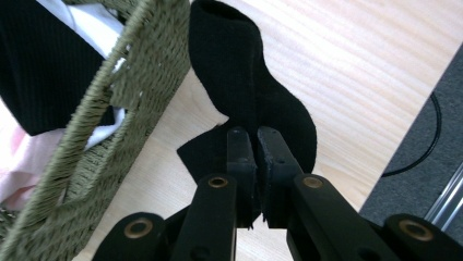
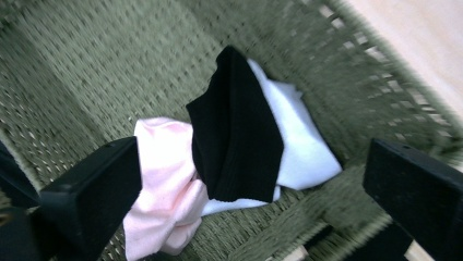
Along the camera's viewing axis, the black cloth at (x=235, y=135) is 188 millimetres out.
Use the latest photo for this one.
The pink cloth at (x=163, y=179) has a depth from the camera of 223 millimetres.
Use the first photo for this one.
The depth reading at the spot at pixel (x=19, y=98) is 179 millimetres.
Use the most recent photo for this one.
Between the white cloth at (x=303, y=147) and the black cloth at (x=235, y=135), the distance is 79 millimetres.
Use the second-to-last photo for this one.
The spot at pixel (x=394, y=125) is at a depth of 240 millimetres.
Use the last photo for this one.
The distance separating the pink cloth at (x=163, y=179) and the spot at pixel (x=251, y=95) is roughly 114 millimetres.
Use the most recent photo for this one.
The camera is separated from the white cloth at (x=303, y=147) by 229 millimetres.
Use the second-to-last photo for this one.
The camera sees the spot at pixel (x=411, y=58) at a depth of 239 millimetres.
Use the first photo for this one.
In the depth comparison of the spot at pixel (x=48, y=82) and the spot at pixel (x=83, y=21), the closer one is the spot at pixel (x=48, y=82).
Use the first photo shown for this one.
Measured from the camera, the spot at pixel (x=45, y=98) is 186 millimetres away.
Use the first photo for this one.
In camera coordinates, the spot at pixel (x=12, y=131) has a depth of 211 millimetres.
